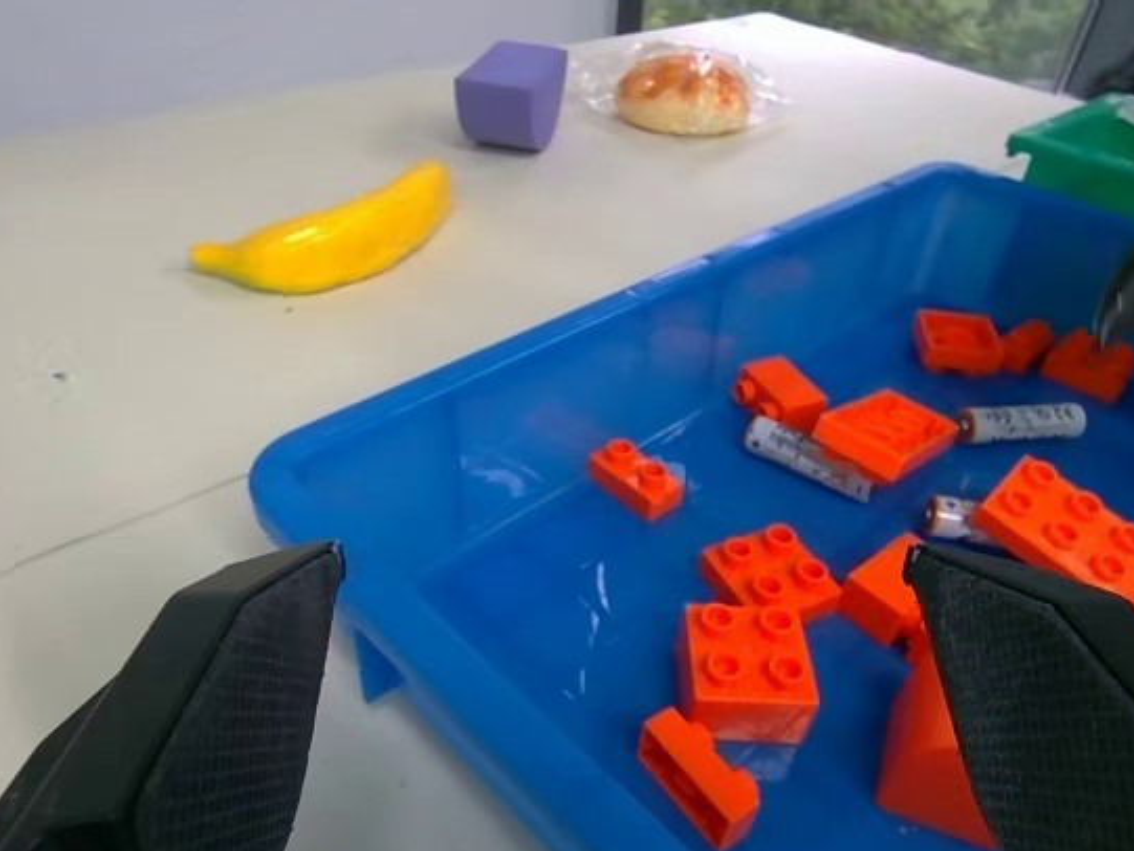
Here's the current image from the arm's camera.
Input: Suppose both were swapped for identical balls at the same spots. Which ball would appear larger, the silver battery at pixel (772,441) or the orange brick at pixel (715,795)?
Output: the orange brick
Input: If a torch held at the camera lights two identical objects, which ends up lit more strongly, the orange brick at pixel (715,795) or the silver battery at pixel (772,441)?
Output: the orange brick
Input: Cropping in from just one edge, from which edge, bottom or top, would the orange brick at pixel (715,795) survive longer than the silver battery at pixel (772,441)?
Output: top
